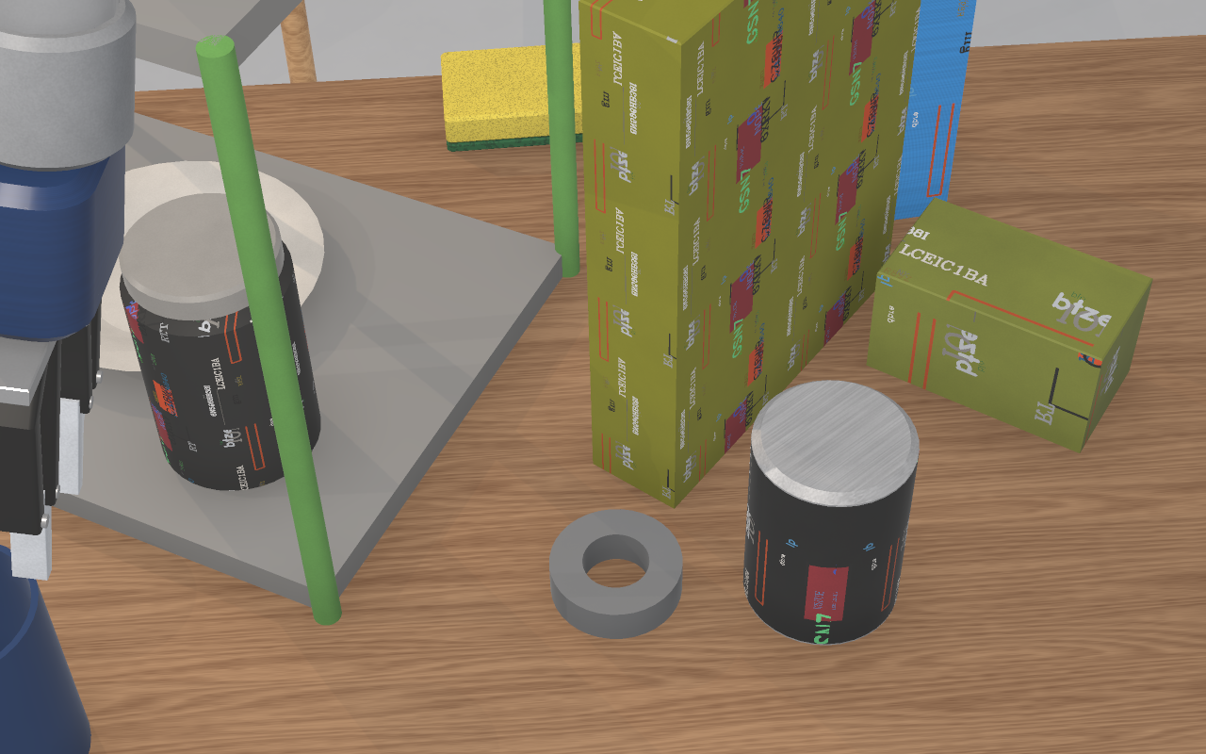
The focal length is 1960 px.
Is the sponge @ (x=500, y=98) more distant from the camera than 51 cm? Return a boolean. -> True
Is the box @ (x=1006, y=322) out past 210 cm from the camera? Return a boolean. -> False
depth of the spot at pixel (x=132, y=364) relative to the can @ (x=828, y=510), how much more -> 16.6 cm.
How far does the camera sit from the spot at pixel (x=963, y=300)? -> 97.7 cm.
How much greater is the camera distance to the spot at pixel (x=1157, y=12) than to the spot at pixel (x=1038, y=358)? -> 134.7 cm.
Estimate, in the real 3D scene, the distance from the can @ (x=828, y=510) to the box @ (x=1006, y=322). -> 18.1 cm.
distance the spot at pixel (x=131, y=50) and the spot at pixel (x=963, y=300) -> 52.0 cm.
In the actual world, the sponge @ (x=500, y=98) is how far from the spot at pixel (x=556, y=385)? -> 21.5 cm.
